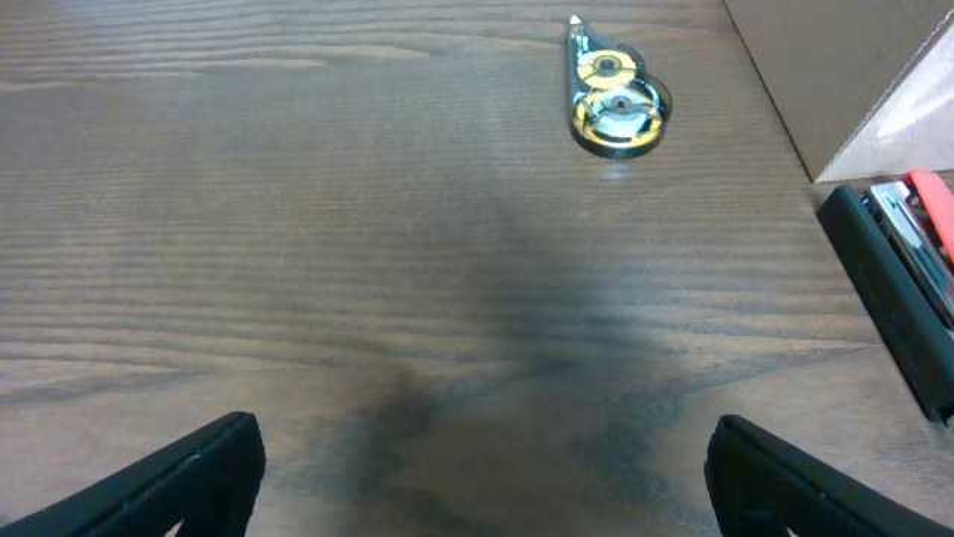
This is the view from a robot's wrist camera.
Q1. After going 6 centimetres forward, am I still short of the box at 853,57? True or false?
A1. true

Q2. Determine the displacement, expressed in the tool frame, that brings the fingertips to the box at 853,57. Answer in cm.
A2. The hand-frame displacement from the fingertips to the box at 853,57 is 14.6 centimetres right, 6.4 centimetres up and 13.5 centimetres forward.

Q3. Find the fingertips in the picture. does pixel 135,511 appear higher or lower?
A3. In the picture, pixel 135,511 appears lower than the fingertips.

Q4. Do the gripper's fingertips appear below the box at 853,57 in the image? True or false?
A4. True.

